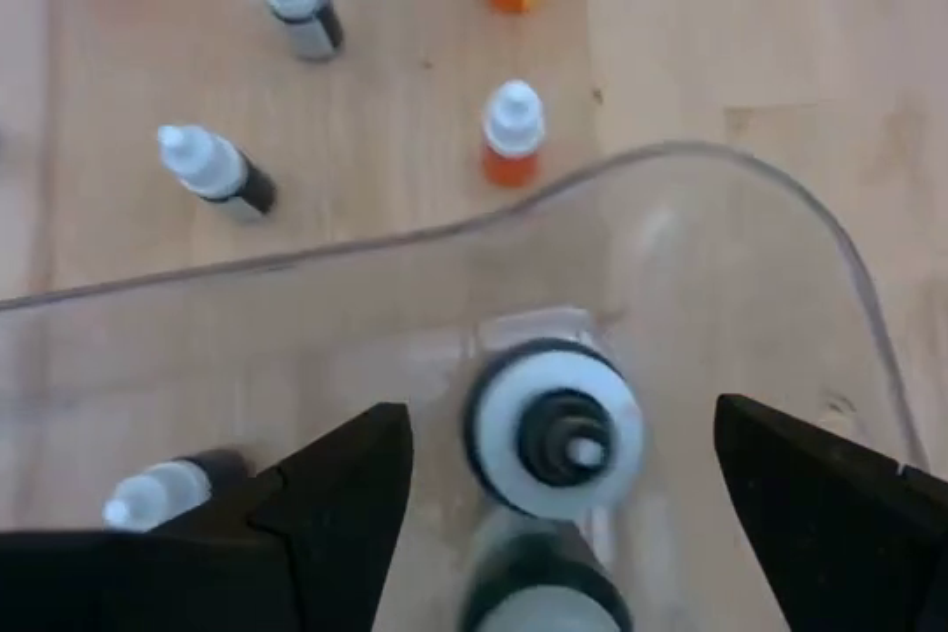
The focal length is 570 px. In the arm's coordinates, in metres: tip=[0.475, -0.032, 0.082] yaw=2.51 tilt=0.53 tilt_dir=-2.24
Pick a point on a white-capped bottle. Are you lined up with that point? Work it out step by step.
White-capped bottle: at (215, 169)
Spot straight below the gripper: (540, 415)
Error right in the image ~ -0.092 m
Error up in the image ~ 0.067 m
Image right, in the arm's axes = (cos(yaw), sin(yaw)) = (cos(2.51), sin(2.51)) = (-0.807, 0.590)
Image up, in the arm's axes = (-sin(yaw), cos(yaw)) = (-0.590, -0.807)
Move = error right * image right + error up * image up = -0.092 * (-0.807, 0.590) + 0.067 * (-0.590, -0.807) = (0.035, -0.108) m
Target = tip + move = (0.475, -0.032) + (0.035, -0.108) = (0.510, -0.140) m
Distance to move = sqrt(0.035**2 + (-0.108)**2) = 0.114 m
Lined up (within 0.02 m)? 0.114 >= 0.02, so no
